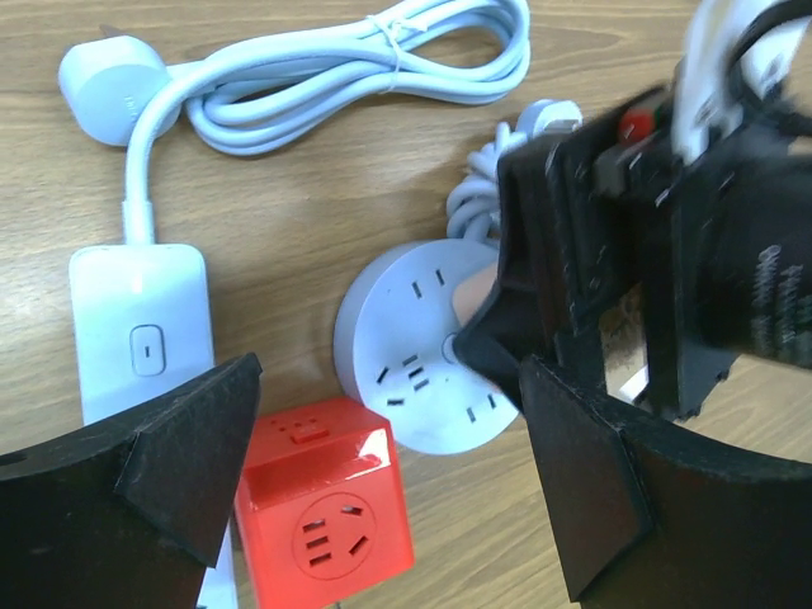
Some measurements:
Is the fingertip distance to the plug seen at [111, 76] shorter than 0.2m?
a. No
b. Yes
b.
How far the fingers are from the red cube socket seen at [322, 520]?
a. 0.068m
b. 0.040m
a.
